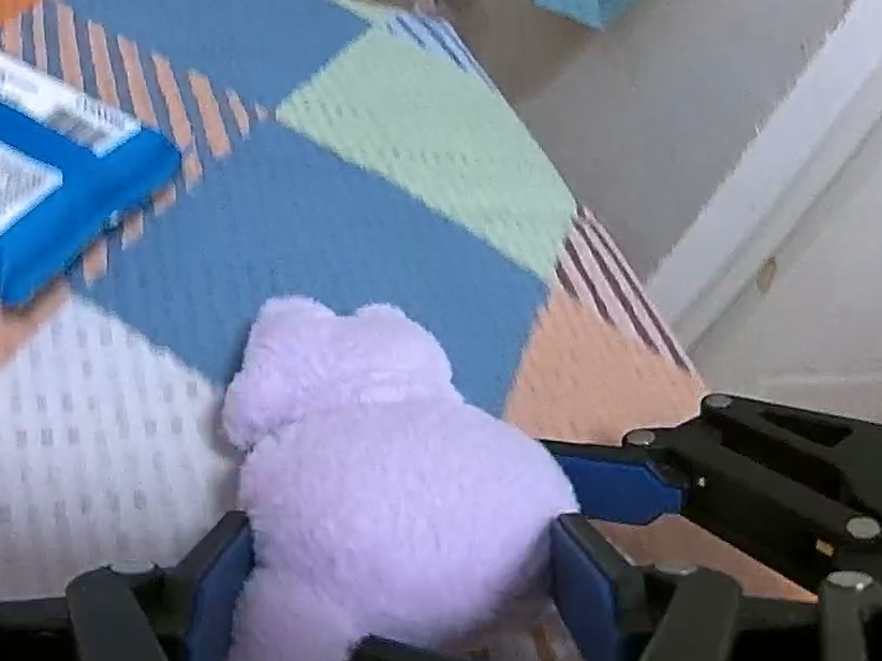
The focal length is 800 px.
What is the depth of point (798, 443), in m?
0.173
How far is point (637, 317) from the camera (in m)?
0.307
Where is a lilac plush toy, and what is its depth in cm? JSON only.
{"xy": [397, 509], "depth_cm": 13.8}
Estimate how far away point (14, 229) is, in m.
0.196
